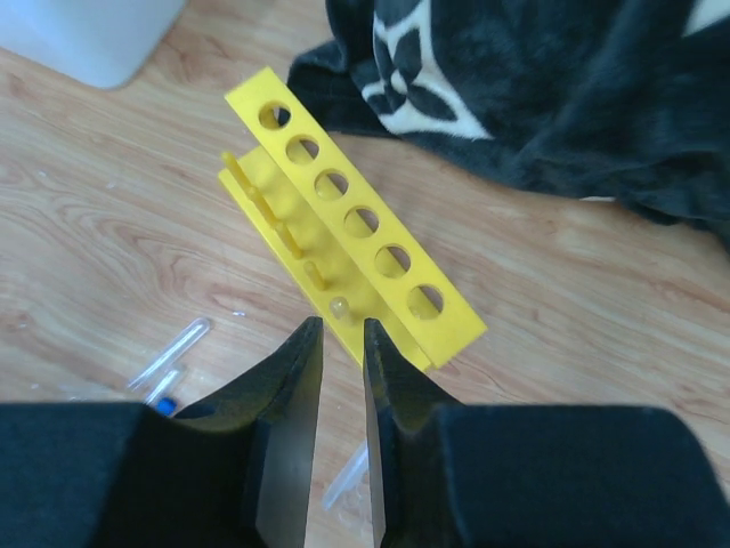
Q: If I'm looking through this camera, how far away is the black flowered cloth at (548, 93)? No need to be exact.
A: Looks like 25cm.
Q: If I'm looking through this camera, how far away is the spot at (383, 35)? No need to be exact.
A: Looks like 33cm.
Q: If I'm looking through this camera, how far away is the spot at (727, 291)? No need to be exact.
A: Looks like 35cm.
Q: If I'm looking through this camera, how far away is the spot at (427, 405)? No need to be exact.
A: Looks like 8cm.
